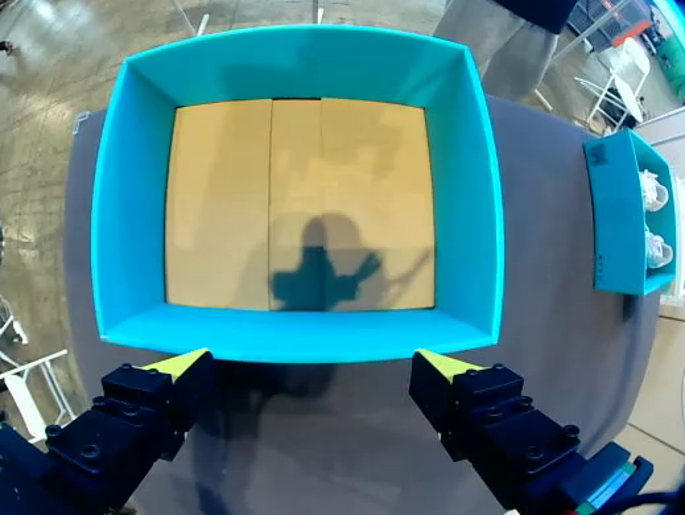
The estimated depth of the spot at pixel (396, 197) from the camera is thirty-five centimetres.
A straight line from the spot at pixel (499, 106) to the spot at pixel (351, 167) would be thirty centimetres long.
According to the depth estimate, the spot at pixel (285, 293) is thirty-three centimetres from the camera.
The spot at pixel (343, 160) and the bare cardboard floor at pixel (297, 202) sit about eight centimetres from each other.
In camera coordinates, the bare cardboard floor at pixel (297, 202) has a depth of thirty-three centimetres.
